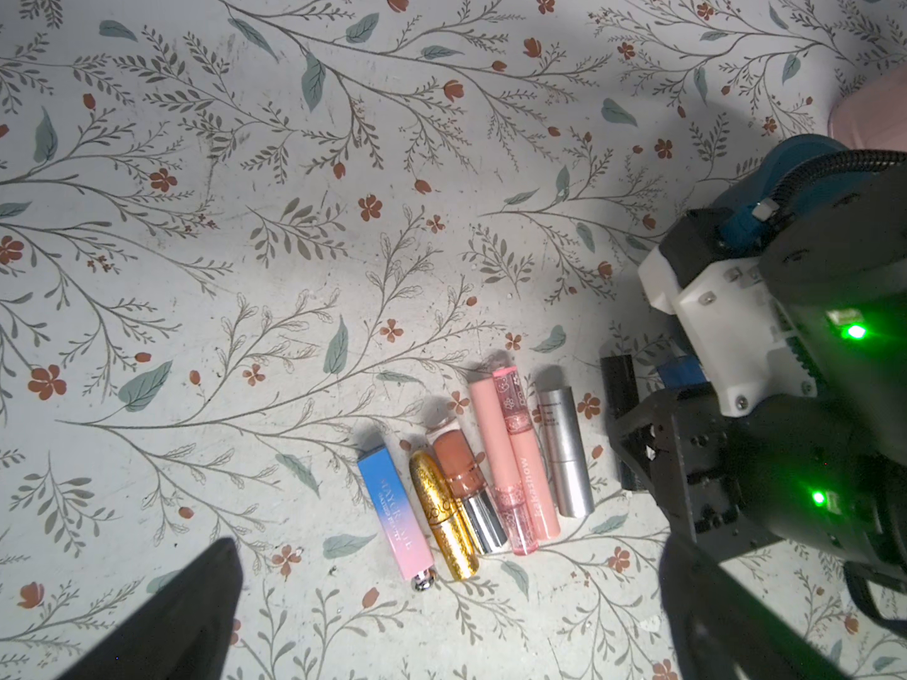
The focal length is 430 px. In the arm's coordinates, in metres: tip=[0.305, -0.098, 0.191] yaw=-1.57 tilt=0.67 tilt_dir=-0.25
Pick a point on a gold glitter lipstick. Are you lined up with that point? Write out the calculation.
Gold glitter lipstick: at (440, 504)
Spot straight below the gripper: (393, 459)
Offset right in the image ≈ 0.028 m
Offset up in the image ≈ -0.025 m
Image right, in the arm's axes = (cos(yaw), sin(yaw)) = (cos(-1.57), sin(-1.57)) = (0.001, -1.000)
Image up, in the arm's axes = (-sin(yaw), cos(yaw)) = (1.000, 0.001)
Move = offset right × image right + offset up × image up = 0.028 × (0.001, -1.000) + (-0.025) × (1.000, 0.001) = (-0.025, -0.028) m
Target = tip + move = (0.305, -0.098) + (-0.025, -0.028) = (0.280, -0.126) m
Length of the move = √((-0.025)² + (-0.028)²) = 0.038 m
Lined up (within 0.02 m)? 0.038 ≥ 0.02, so no
